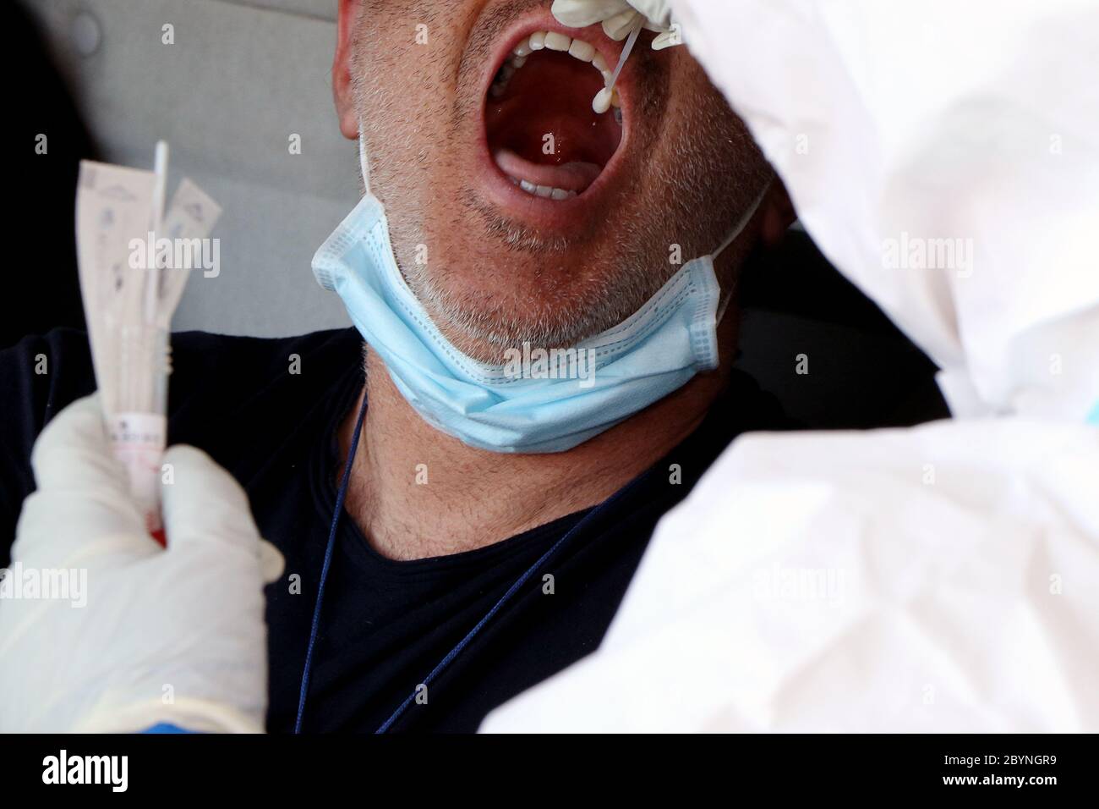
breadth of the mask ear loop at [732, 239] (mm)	3
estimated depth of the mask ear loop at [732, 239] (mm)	550
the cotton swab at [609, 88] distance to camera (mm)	509
